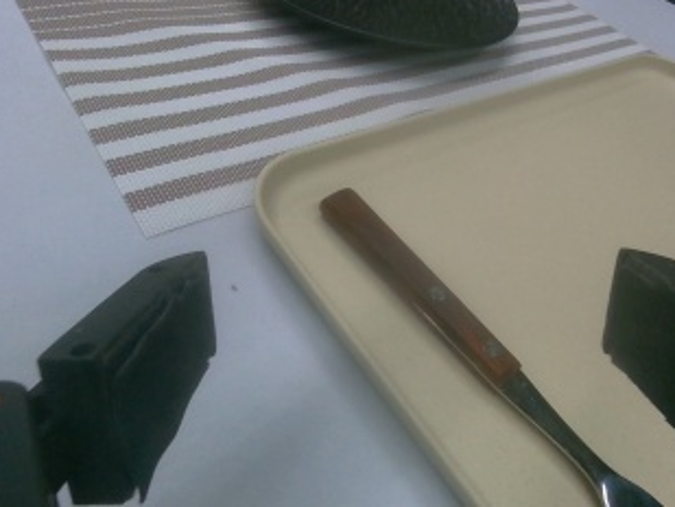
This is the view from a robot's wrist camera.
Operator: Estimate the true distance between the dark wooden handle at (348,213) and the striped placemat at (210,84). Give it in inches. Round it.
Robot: ~5 in
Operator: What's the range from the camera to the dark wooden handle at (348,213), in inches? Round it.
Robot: ~8 in
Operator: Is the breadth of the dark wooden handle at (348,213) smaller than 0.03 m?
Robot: yes
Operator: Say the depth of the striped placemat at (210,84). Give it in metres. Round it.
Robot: ~0.25 m
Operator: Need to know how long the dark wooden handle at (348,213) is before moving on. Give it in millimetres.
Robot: ~97 mm
